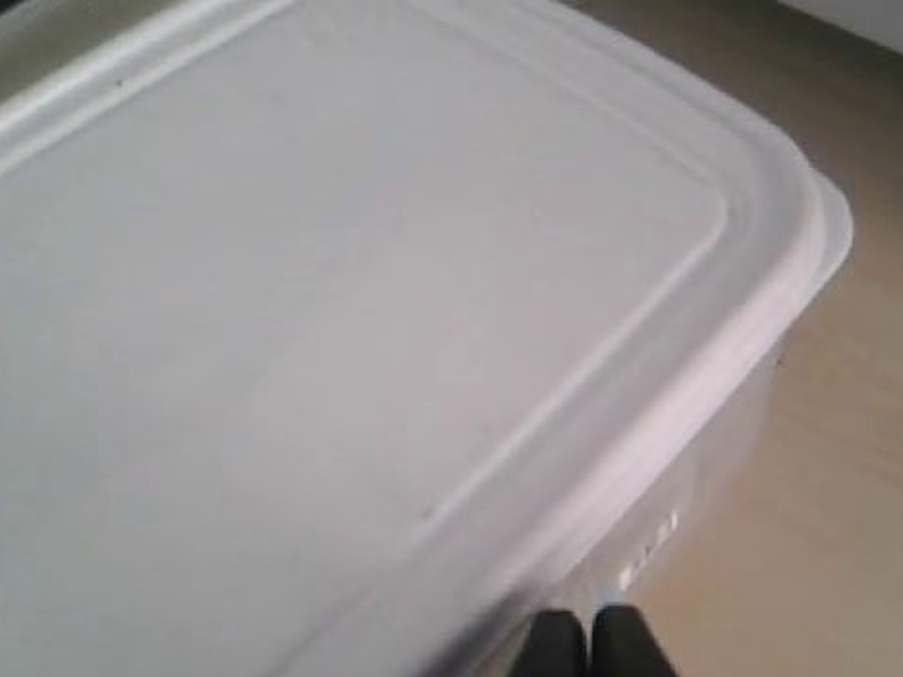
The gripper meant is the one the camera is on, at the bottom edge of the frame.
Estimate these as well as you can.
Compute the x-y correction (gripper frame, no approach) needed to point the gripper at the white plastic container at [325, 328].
3.9 cm to the left; 3.4 cm up

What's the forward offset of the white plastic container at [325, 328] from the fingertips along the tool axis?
~4.1 cm

